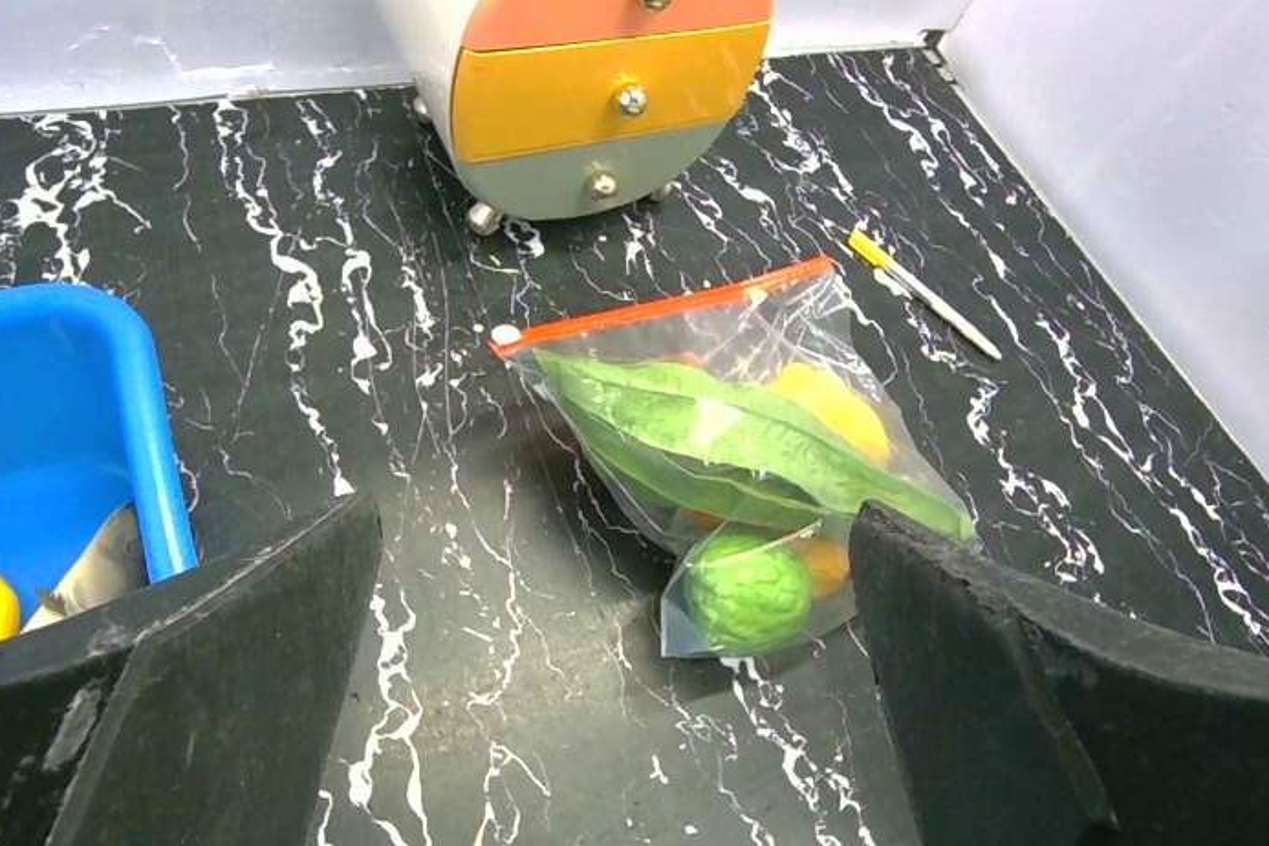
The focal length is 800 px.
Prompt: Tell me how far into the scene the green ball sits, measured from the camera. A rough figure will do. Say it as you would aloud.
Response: seventeen inches

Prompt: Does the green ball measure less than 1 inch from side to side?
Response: no

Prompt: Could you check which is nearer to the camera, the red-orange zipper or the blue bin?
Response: the blue bin

